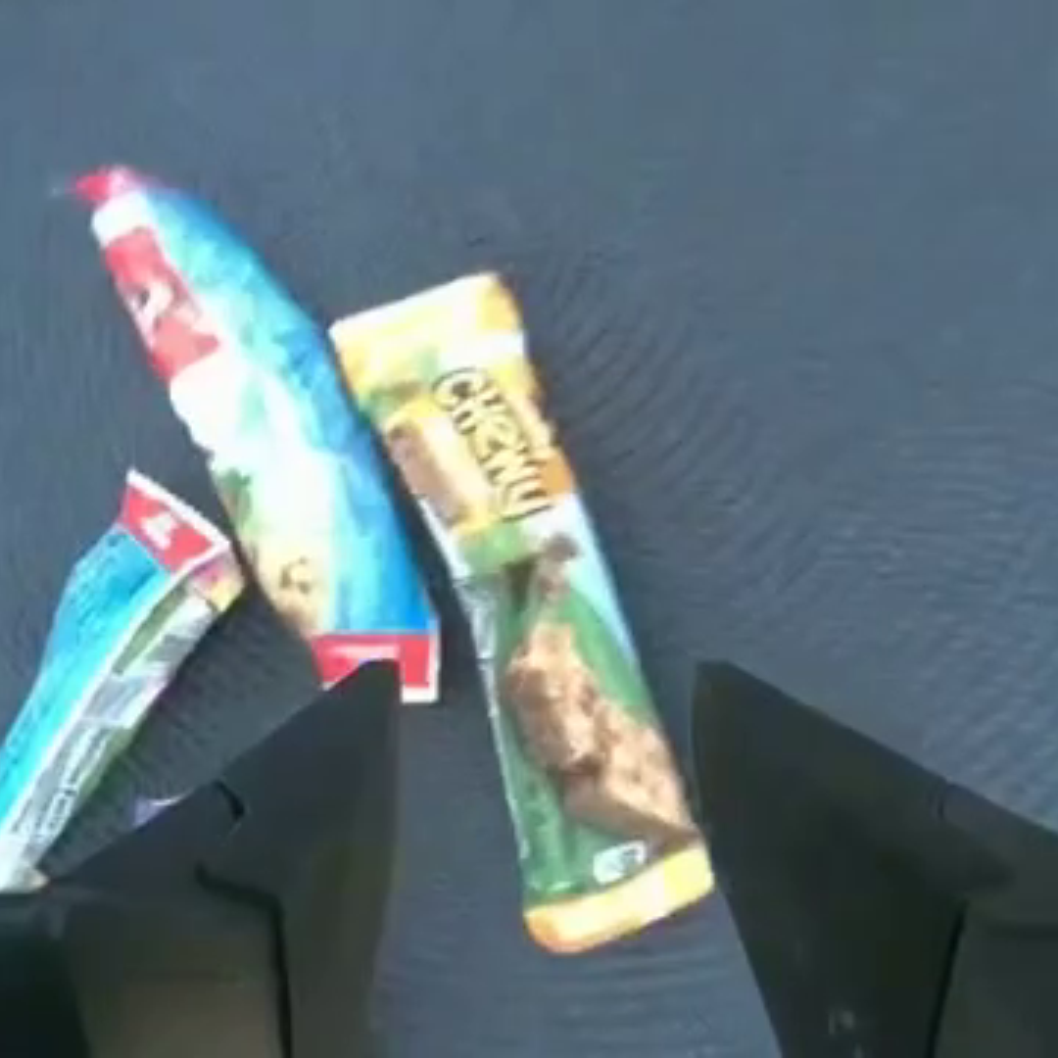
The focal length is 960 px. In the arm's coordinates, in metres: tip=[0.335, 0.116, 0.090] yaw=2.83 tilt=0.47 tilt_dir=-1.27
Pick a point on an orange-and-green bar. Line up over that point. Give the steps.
Orange-and-green bar: at (536, 636)
Going straight down, the gripper lands at: (624, 638)
Offset right in the image ≈ -0.018 m
Offset up in the image ≈ 0.000 m
Image right, in the arm's axes = (cos(yaw), sin(yaw)) = (cos(2.83), sin(2.83)) = (-0.952, 0.307)
Image up, in the arm's axes = (-sin(yaw), cos(yaw)) = (-0.307, -0.952)
Move = offset right × image right + offset up × image up = -0.018 × (-0.952, 0.307) + 0.000 × (-0.307, -0.952) = (0.017, -0.006) m
Goal = tip + move = (0.335, 0.116) + (0.017, -0.006) = (0.352, 0.110) m
Distance to move = √(0.017² + (-0.006)²) = 0.018 m
Already lined up (within 0.02 m)? 0.018 < 0.02, so yes
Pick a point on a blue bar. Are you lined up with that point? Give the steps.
Blue bar: at (248, 468)
Going straight down, the gripper lands at: (624, 638)
Offset right in the image ≈ -0.081 m
Offset up in the image ≈ 0.035 m
Image right, in the arm's axes = (cos(yaw), sin(yaw)) = (cos(2.83), sin(2.83)) = (-0.952, 0.307)
Image up, in the arm's axes = (-sin(yaw), cos(yaw)) = (-0.307, -0.952)
Move = offset right × image right + offset up × image up = -0.081 × (-0.952, 0.307) + 0.035 × (-0.307, -0.952) = (0.066, -0.058) m
Goal = tip + move = (0.335, 0.116) + (0.066, -0.058) = (0.401, 0.058) m
Distance to move = √(0.066² + (-0.058)²) = 0.088 m
Lined up (within 0.02 m)? 0.088 ≥ 0.02, so no
